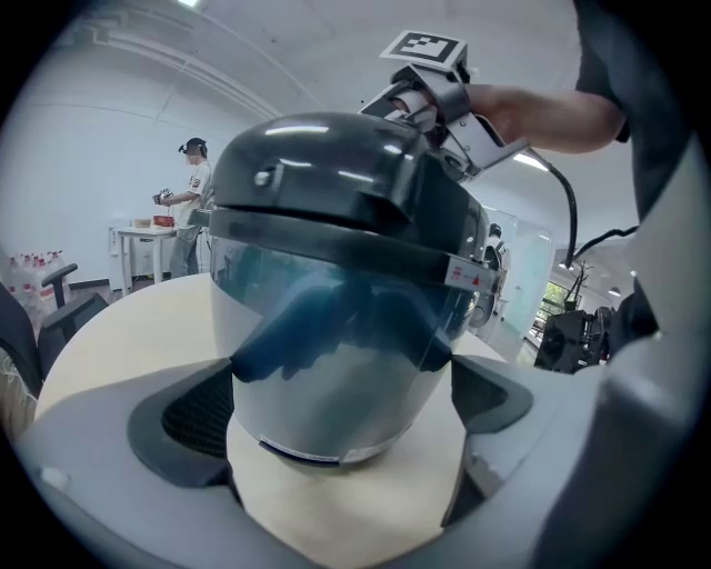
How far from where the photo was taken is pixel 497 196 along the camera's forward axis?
2.584m
